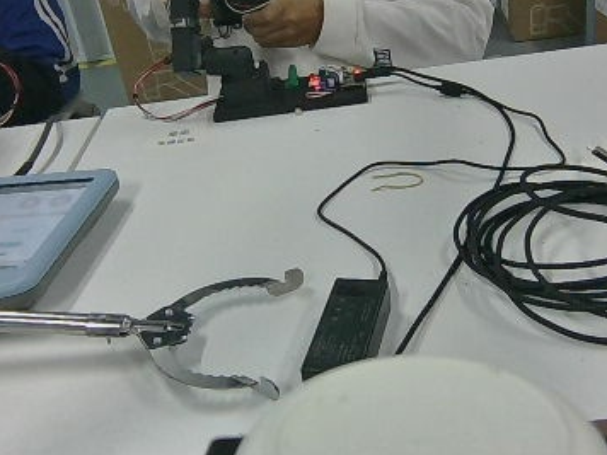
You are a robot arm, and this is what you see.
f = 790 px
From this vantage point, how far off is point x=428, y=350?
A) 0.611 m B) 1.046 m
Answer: A
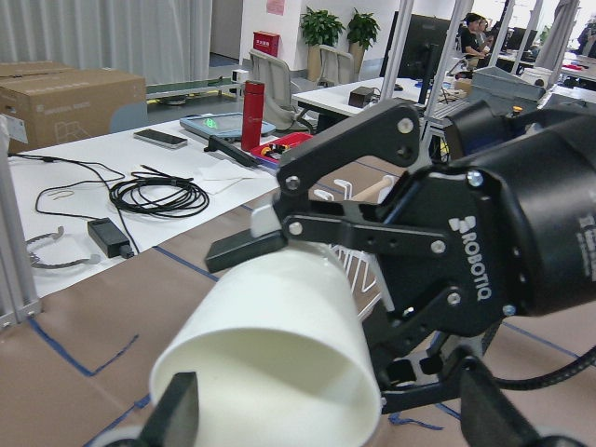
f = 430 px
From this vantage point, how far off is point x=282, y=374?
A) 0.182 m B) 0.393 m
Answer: A
